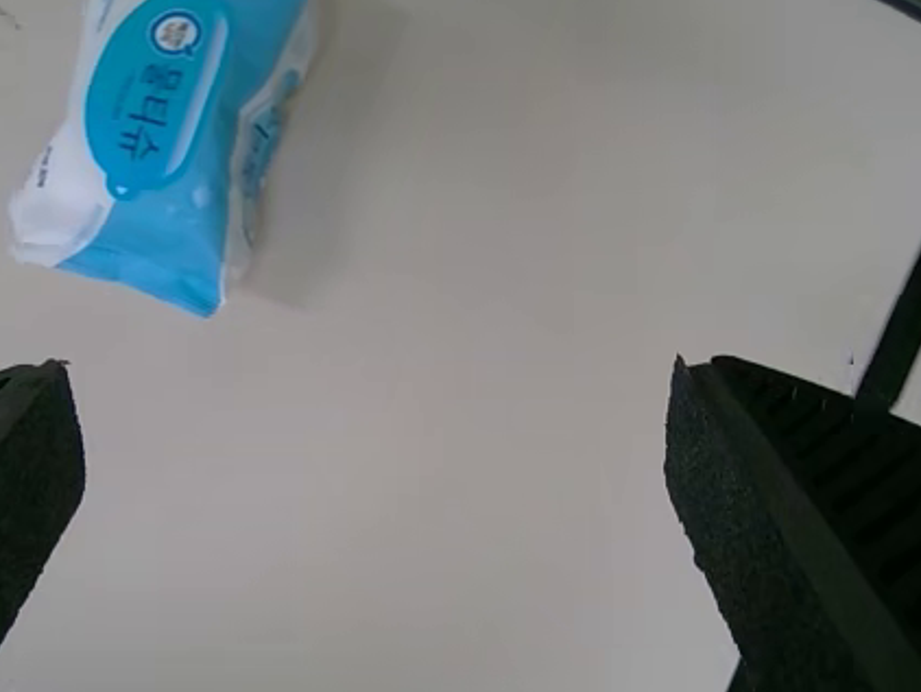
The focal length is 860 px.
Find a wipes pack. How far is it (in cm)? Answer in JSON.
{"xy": [162, 123], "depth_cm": 30.0}
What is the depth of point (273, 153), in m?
0.362
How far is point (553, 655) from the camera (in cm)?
35.2
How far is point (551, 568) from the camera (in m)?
0.356
